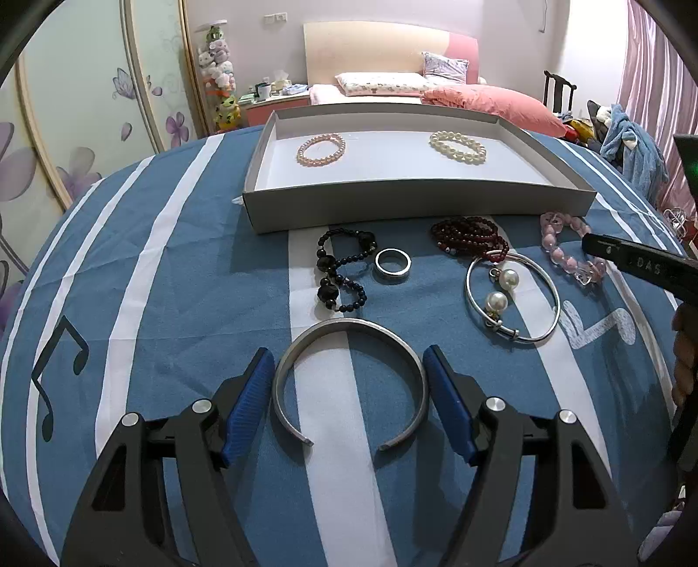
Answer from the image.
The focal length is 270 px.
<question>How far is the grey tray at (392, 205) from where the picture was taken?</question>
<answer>Roughly 6.7 inches.</answer>
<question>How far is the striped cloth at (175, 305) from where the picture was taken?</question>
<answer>Roughly 5.5 inches.</answer>
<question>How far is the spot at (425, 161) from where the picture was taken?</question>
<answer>Roughly 9.5 inches.</answer>
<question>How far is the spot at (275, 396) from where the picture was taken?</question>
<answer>Roughly 4.2 inches.</answer>
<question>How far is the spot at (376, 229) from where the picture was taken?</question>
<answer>Roughly 7.0 inches.</answer>
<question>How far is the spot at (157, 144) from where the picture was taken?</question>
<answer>Roughly 40.9 inches.</answer>
